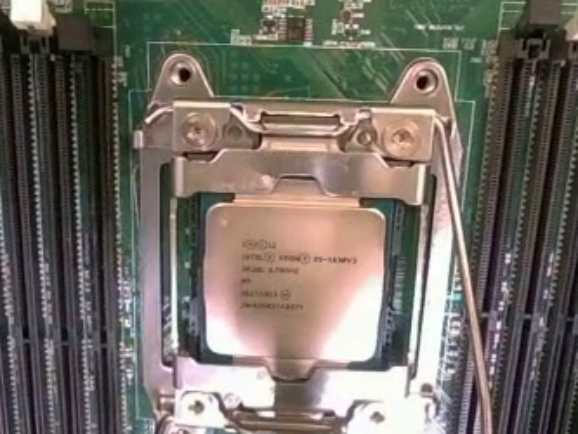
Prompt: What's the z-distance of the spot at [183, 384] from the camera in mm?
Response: 169

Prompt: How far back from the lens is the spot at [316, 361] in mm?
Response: 168

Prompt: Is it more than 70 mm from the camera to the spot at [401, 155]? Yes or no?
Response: yes

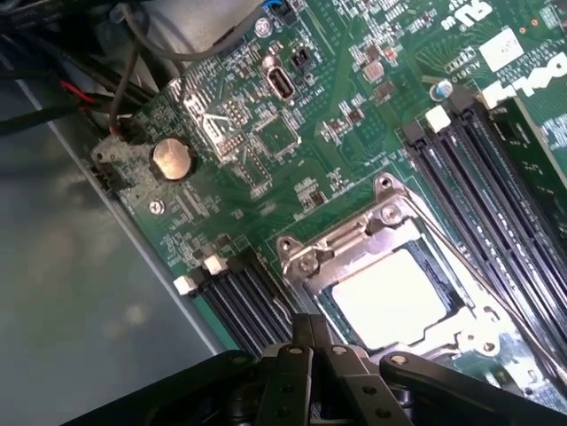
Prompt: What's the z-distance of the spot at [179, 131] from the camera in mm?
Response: 172

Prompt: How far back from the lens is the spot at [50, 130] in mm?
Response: 173

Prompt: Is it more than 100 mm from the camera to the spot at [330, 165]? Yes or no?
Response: yes

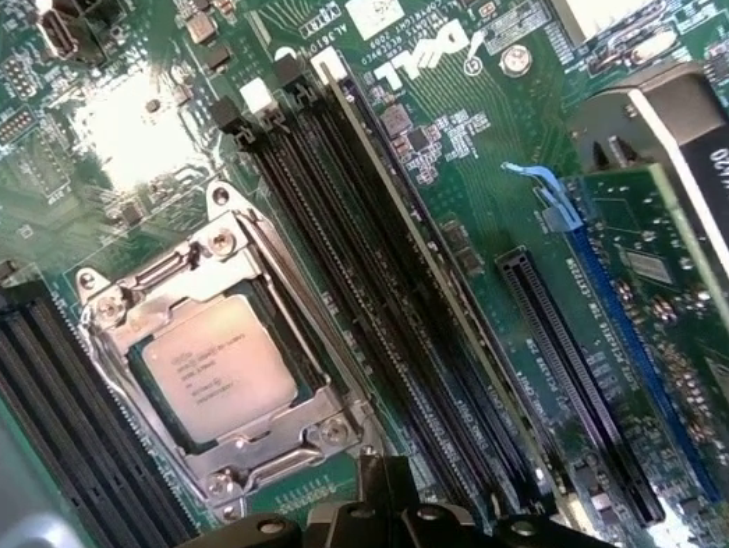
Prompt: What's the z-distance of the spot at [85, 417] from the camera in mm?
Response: 186

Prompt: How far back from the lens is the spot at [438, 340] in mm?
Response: 166

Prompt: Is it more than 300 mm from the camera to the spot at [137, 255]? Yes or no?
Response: no

